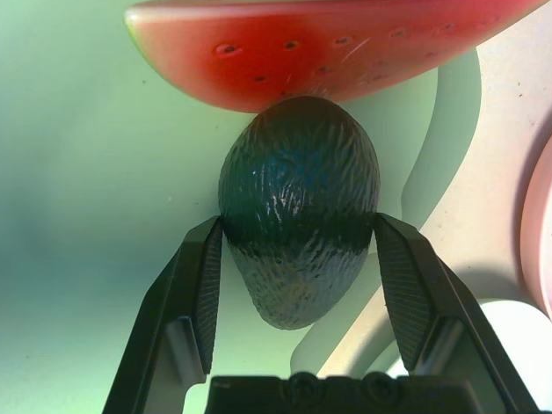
Relative to the camera, pixel (204,331) sits at a depth of 8.8 cm.
From the viewpoint of this photo, pixel (414,337) is 9.1 cm away.
From the viewpoint of this photo, pixel (139,358) is 7.1 cm away.
The vector from pixel (342,203) to the dark green avocado @ (297,215) has a length of 1.4 cm.
Along the camera's viewing axis, the dark green avocado @ (297,215) is 10.4 cm out.
The actual distance between pixel (139,358) and pixel (120,25) is close to 11.0 cm.
Out of pixel (120,25) and pixel (163,289), closest to the camera is pixel (163,289).
Seen from the camera, pixel (342,203) lies at a depth of 10.6 cm.
